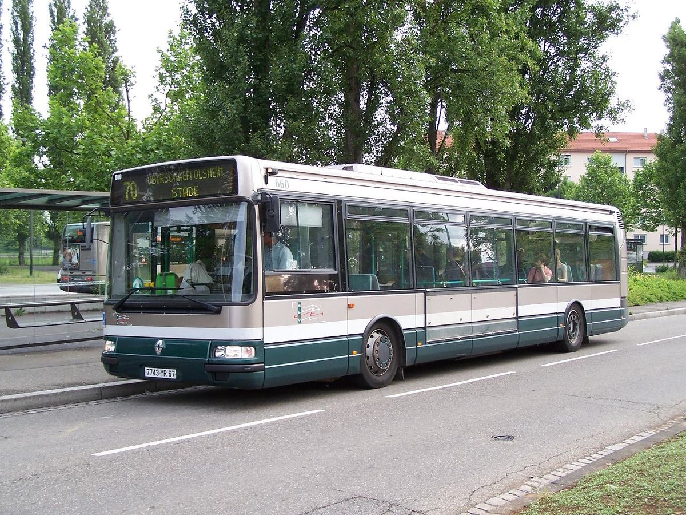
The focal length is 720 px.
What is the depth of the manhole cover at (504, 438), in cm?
740.8
